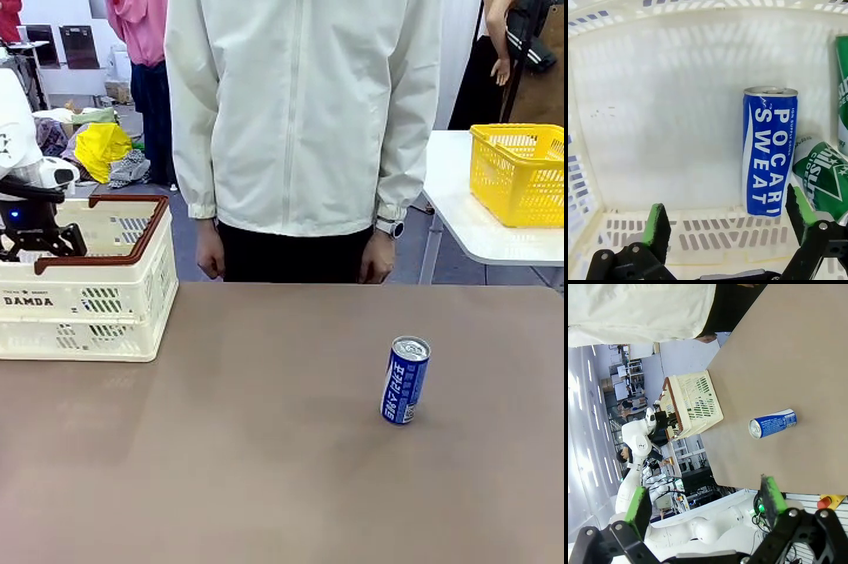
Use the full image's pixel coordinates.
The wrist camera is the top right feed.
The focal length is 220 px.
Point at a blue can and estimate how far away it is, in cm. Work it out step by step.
Position in the image: (770, 152)
Edge pixels: (743, 151), (793, 152)
Size in the image = sqrt((793 - 743)**2 + (152 - 151)**2) = 50 px
True size ~ 4.8 cm
Distance = focal length * true size / size in the image = 220 * 4.8 / 50 = 21.1 cm
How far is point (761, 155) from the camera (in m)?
0.20
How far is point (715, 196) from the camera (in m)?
0.27
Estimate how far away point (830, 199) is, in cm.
14.5
